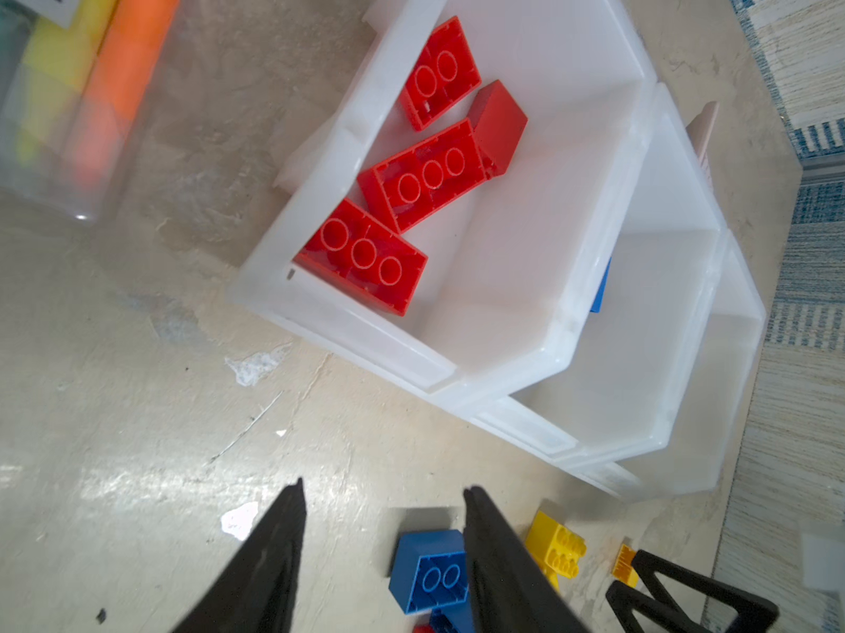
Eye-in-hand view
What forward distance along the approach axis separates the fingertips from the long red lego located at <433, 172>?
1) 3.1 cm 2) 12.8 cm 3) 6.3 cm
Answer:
2
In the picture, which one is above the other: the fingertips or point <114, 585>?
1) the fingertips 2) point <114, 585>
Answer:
1
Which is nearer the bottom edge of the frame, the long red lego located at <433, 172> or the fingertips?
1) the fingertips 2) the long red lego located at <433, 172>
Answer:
1
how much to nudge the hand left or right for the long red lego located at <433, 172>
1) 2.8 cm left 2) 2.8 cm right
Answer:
2
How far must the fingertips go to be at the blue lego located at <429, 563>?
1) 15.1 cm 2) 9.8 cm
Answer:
1
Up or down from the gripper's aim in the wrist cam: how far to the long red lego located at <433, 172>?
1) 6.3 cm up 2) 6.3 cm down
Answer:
1
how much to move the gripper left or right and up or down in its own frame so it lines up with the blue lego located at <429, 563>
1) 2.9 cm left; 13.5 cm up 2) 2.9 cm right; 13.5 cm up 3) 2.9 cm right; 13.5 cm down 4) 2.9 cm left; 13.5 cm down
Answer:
3
